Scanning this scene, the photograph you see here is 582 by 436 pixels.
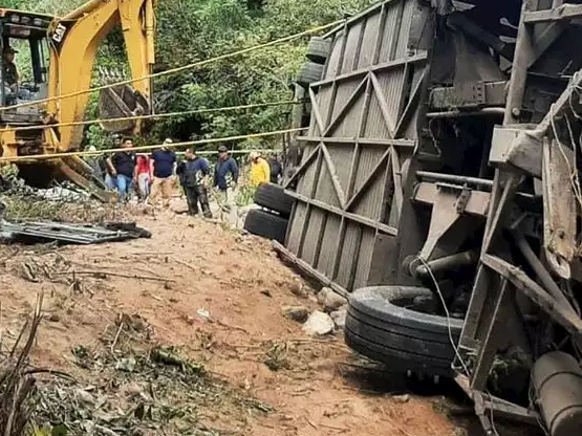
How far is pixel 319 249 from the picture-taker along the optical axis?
344 inches

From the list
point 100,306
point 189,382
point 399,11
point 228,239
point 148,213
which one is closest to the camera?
point 189,382

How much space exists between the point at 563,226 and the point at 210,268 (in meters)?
4.78

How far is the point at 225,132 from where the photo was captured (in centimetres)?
2142

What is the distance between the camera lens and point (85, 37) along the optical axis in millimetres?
11952

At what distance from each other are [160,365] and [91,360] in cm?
48

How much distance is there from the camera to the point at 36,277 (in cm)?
646

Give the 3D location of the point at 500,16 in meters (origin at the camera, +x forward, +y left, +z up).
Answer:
(6.29, -1.59, 1.54)

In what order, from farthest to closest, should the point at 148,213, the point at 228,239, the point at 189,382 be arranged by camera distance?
the point at 148,213 > the point at 228,239 > the point at 189,382

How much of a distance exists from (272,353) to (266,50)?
51.7 feet

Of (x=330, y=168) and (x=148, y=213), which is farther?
(x=148, y=213)

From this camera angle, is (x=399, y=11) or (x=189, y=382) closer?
(x=189, y=382)

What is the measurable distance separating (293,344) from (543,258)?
2.57 meters

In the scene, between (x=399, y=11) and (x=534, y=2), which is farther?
(x=399, y=11)

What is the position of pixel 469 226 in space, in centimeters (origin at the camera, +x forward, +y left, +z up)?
(566, -120, -6)

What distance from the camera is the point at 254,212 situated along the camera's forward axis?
35.3 ft

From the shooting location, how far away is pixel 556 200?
4.15 m

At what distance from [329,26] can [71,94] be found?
383cm

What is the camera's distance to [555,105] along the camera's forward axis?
169 inches

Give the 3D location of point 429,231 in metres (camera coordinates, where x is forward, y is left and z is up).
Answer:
(6.26, -1.03, -0.10)

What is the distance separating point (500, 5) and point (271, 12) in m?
16.8

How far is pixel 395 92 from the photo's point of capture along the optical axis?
7.14m

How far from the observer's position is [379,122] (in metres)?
7.49
